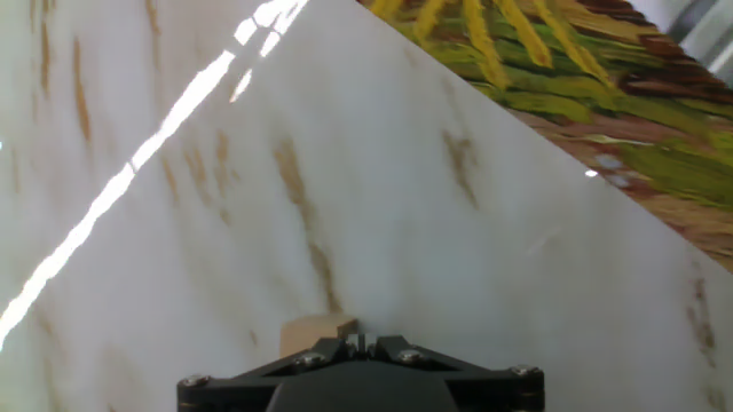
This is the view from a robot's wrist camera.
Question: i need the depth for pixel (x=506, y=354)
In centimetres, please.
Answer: 26.2 cm

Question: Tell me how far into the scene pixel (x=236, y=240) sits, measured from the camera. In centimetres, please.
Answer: 30.2 cm

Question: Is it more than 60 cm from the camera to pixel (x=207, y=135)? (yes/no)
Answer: No

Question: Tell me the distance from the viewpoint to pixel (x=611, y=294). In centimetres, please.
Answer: 25.2 cm

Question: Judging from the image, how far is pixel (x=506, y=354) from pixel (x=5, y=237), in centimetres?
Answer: 32.3 cm

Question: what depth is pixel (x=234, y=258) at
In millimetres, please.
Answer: 301 mm

